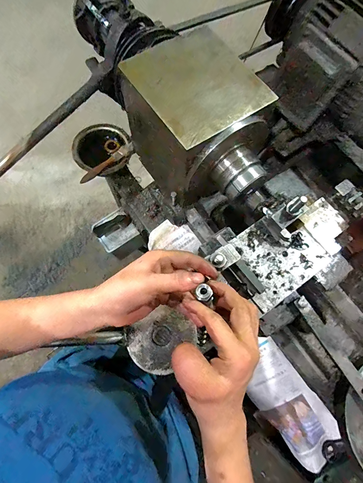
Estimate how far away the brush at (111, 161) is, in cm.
58.8
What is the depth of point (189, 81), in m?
0.35
